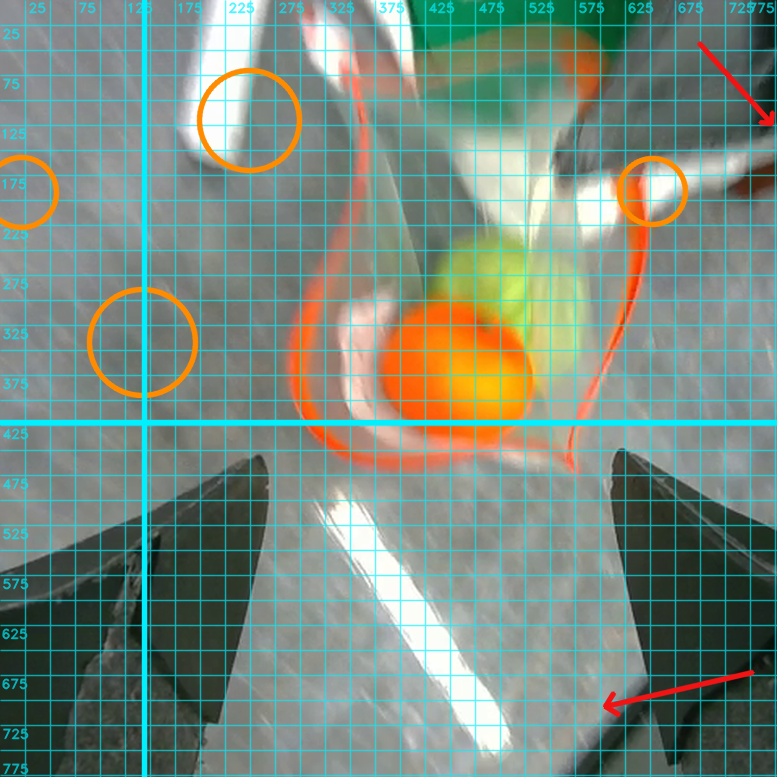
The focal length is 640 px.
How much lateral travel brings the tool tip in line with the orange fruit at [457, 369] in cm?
0.8 cm right

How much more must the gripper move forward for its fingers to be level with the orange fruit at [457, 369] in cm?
11.5 cm

